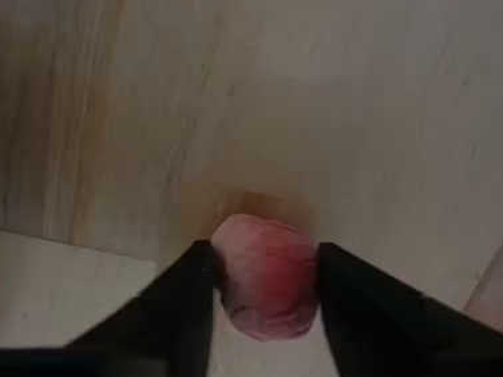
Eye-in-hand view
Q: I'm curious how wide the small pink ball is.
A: Approximately 21 mm.
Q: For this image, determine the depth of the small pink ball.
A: Around 99 mm.
